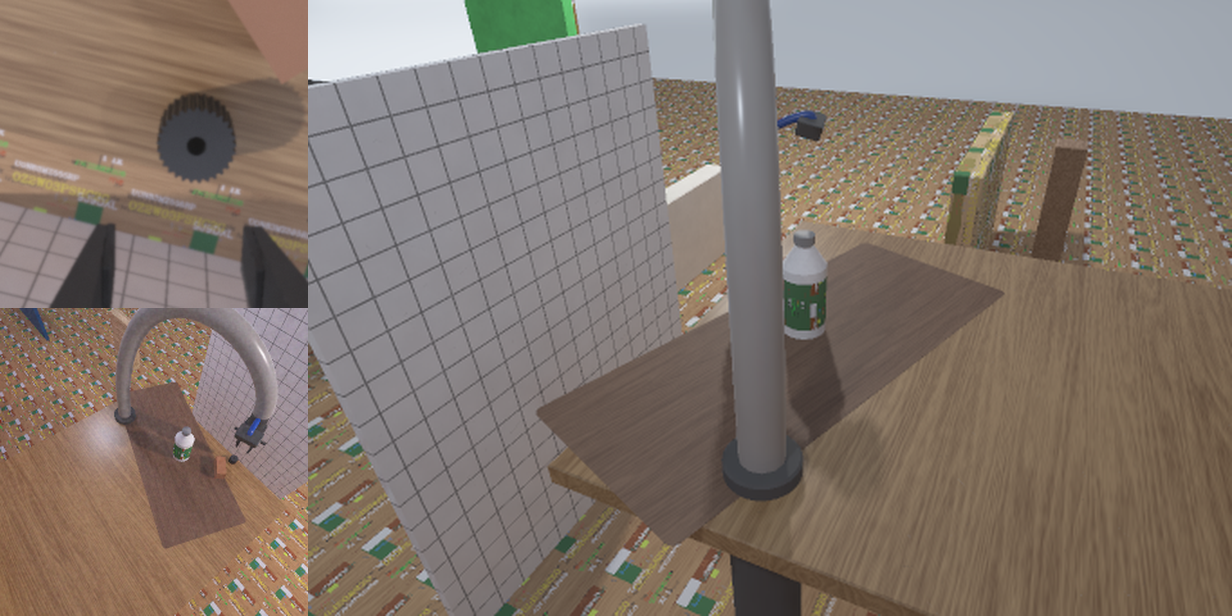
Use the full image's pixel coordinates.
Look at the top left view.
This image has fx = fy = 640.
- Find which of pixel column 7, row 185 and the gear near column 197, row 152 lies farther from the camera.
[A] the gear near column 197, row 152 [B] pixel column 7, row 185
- [B] pixel column 7, row 185
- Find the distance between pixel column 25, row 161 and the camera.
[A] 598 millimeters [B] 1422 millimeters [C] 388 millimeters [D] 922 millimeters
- [D] 922 millimeters
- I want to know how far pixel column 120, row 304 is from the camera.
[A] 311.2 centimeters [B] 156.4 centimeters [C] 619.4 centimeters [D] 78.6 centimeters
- [D] 78.6 centimeters
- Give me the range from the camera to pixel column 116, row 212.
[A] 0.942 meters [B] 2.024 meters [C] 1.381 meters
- [A] 0.942 meters
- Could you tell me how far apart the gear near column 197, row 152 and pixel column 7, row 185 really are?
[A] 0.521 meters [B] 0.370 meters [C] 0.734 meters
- [C] 0.734 meters
